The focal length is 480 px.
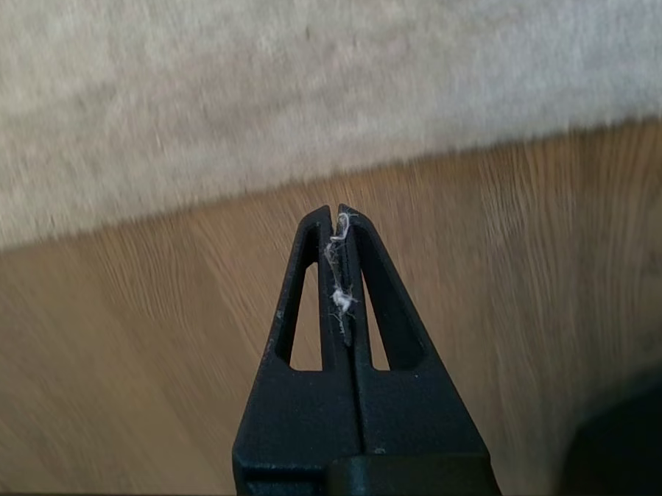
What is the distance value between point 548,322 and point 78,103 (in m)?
0.474

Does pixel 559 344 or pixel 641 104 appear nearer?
pixel 641 104

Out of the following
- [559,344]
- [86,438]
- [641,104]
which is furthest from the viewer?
[86,438]

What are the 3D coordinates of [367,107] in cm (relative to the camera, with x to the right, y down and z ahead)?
(2.6, -10.7, 36.4)

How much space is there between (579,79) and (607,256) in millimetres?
175

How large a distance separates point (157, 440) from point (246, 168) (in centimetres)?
43.9

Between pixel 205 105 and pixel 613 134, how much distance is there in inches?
12.42

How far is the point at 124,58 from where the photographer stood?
1.148 ft

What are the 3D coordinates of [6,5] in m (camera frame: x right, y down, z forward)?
(-0.240, -0.180, 0.331)

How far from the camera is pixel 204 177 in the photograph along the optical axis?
0.403m

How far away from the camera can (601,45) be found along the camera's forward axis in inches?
12.90

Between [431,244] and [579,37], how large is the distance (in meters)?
0.192

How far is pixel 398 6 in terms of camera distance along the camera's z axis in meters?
0.327

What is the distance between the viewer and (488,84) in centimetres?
34.9

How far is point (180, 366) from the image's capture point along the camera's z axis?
0.548 m

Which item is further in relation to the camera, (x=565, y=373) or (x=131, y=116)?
(x=565, y=373)

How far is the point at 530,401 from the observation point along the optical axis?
1.791ft

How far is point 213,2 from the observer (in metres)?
0.328

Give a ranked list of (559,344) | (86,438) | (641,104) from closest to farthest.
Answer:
(641,104) < (559,344) < (86,438)

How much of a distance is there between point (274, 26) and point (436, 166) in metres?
0.168

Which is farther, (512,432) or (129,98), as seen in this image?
(512,432)

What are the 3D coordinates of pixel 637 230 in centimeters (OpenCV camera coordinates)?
(25.9, -1.5, 42.4)

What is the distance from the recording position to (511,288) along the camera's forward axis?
1.519 feet
